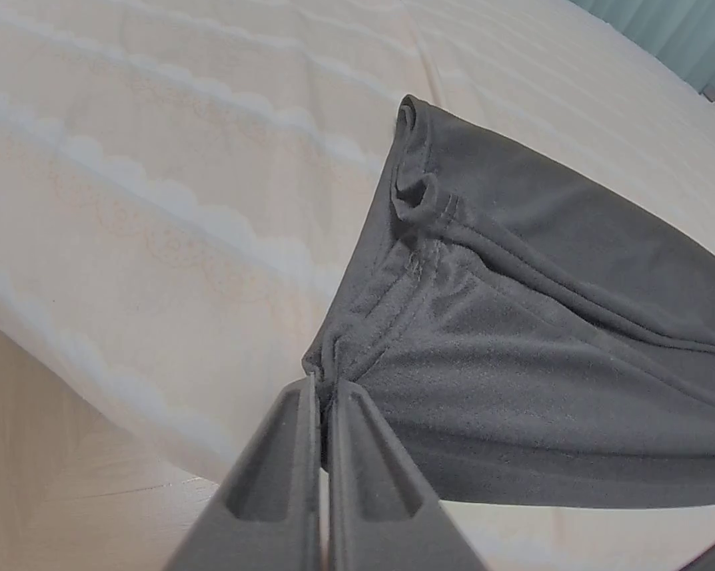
How far do you reckon point x=379, y=135 is from point x=299, y=287? [centimeters] No need to be exact. Answer in JSON.
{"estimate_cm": 11}
Who's closer to the camera, point x=299, y=287 or point x=624, y=251? Answer in JSON.
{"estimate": "point x=299, y=287"}
What's the distance from my viewpoint to point x=341, y=173? [centimeters] No need to be exact. Answer in JSON.
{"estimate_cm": 17}
Depth estimate for point x=379, y=135, please. [centimeters] No need to be exact. Answer in JSON.
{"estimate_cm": 19}
Tell me the distance from the viewpoint to point x=101, y=260. [centimeters] No need to be exact. Answer in JSON.
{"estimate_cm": 12}
Tell me how far into the scene point x=12, y=284 sits, measured from the camera. [centimeters] No need to be exact. Answer in JSON.
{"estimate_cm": 10}
In this picture, how far from the camera is point x=523, y=203? [centimeters] No need to be exact. Answer in JSON.
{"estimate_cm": 18}
Estimate, in the real 3D scene, the distance from point x=101, y=260 to point x=523, y=203. [centimeters] No need to be exact. Answer in JSON.
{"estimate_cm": 21}
